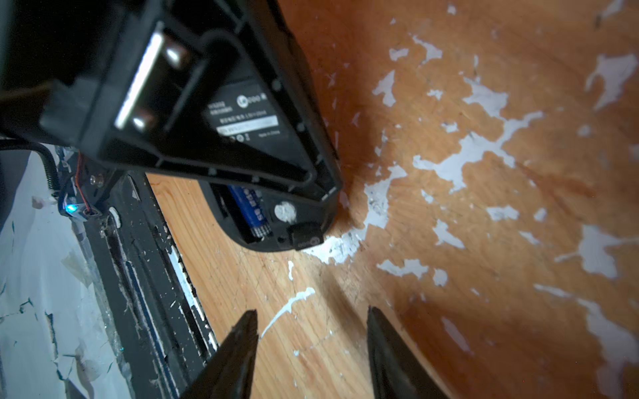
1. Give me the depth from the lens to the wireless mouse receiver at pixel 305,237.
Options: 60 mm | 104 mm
104 mm
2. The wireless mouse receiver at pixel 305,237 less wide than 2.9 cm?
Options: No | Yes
Yes
